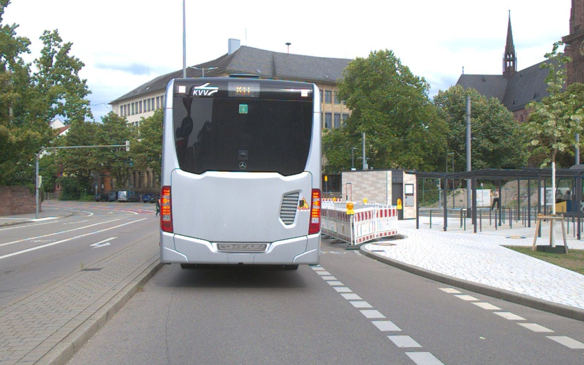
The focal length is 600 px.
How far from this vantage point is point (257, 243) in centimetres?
917

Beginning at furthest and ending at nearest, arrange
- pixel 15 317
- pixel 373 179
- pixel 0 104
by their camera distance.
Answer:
pixel 0 104 → pixel 373 179 → pixel 15 317

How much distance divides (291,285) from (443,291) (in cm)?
247

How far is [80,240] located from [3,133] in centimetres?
2862

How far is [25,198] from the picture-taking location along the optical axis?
53.5 m

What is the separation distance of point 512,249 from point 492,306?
9.98 metres

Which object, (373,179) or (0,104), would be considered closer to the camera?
(373,179)

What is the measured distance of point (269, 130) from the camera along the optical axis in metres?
9.19

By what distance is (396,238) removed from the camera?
20.7m

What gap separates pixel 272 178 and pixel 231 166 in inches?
25.2

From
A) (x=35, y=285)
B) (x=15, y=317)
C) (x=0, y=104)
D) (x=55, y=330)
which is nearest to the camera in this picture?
(x=55, y=330)

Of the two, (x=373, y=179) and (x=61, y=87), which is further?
(x=61, y=87)

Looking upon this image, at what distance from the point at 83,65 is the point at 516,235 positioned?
146 ft

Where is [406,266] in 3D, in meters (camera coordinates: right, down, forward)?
(2.44, 1.71, 12.87)

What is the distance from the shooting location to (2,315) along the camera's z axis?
6.88 metres

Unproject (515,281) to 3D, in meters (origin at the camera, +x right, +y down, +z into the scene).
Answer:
(3.78, 1.60, 10.23)

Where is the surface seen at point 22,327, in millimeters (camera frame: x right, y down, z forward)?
(-2841, 1451, 6308)

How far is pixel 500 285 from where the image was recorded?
969 centimetres

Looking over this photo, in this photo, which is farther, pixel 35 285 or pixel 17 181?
pixel 17 181

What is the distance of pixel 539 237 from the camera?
22.4 m

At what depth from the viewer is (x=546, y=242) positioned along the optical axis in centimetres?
2096

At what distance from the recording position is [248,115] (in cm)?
917

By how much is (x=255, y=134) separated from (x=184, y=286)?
2.67 m
